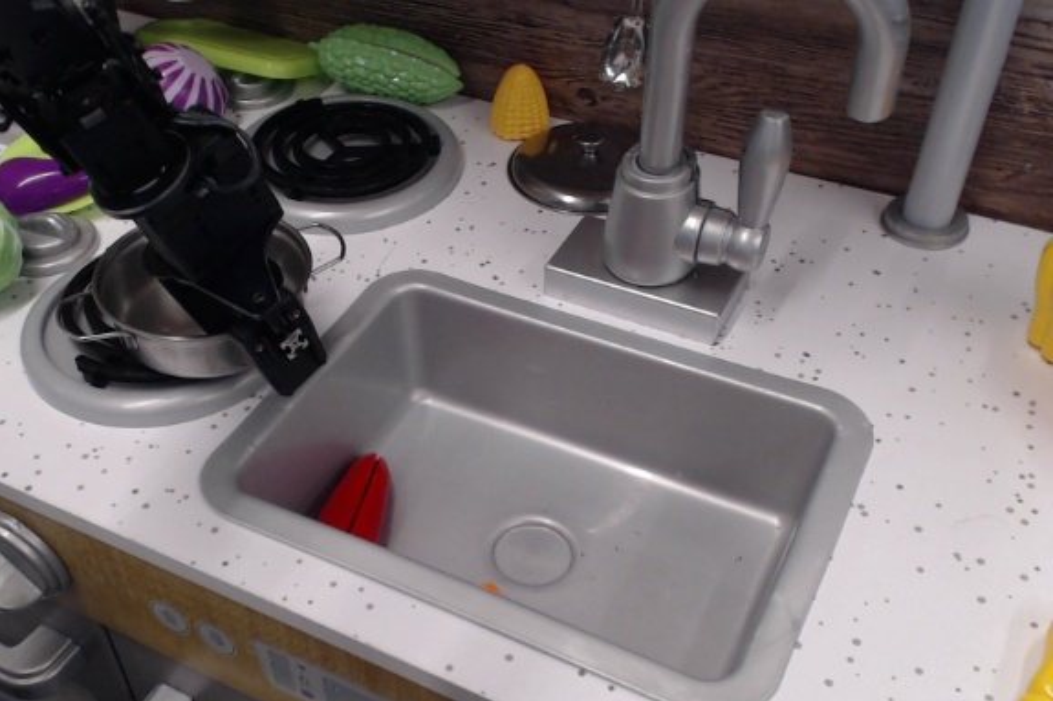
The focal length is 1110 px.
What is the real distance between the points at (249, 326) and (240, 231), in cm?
3.7
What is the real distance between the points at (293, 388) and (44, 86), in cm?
15.0
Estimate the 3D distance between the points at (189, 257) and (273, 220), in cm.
3.8
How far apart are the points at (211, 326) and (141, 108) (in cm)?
13.3
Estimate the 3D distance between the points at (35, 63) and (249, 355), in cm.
13.7
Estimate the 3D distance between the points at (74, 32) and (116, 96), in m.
0.039
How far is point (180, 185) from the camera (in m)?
0.396
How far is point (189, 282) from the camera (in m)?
0.435
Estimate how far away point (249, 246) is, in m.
0.432
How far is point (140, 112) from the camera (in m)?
0.377
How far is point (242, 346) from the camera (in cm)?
43.6
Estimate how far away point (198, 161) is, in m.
0.402
